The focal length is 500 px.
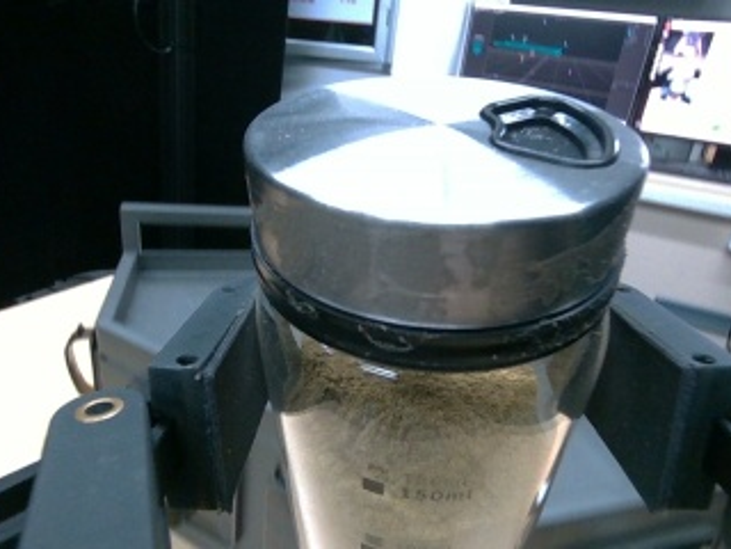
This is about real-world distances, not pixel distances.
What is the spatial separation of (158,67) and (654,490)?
1.611m

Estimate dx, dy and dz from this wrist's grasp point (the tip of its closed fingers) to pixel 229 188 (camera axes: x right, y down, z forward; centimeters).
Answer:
(-44.3, -27.9, 148.0)

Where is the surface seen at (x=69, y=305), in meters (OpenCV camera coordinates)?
(-0.296, 0.031, 0.503)

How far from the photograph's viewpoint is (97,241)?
141.9 cm

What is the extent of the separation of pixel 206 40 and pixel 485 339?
62.59 inches

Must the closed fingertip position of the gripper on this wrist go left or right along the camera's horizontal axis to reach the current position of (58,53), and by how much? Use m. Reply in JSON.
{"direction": "left", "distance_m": 0.729}

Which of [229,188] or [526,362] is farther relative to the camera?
[229,188]

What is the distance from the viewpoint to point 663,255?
149.9 cm

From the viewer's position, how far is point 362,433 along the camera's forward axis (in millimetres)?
71

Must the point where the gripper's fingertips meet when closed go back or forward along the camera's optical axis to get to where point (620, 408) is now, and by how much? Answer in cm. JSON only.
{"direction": "back", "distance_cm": 2.8}

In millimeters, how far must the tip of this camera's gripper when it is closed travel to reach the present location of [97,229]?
1510

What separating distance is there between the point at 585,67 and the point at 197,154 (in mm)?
1283

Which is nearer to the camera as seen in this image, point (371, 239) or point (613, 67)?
point (371, 239)

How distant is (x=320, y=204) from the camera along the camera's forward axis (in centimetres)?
5.7

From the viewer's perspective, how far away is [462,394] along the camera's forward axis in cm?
6.5

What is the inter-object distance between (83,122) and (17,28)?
0.244m

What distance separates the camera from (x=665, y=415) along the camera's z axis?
2.87 inches

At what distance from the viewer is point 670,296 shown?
151.6cm

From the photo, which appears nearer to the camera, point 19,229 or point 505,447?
point 505,447

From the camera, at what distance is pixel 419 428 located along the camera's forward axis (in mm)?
68

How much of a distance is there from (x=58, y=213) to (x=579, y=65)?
5.341ft

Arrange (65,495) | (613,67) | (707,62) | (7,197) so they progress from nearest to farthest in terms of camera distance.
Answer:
(65,495) < (7,197) < (707,62) < (613,67)

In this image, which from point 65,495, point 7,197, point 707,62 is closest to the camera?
point 65,495

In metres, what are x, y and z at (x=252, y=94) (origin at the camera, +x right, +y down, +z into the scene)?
(-0.348, -0.553, 1.539)

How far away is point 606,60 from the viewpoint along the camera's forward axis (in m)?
1.580

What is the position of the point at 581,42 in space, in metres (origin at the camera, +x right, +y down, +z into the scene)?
(0.709, -0.761, 1.603)

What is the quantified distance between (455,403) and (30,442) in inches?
14.00
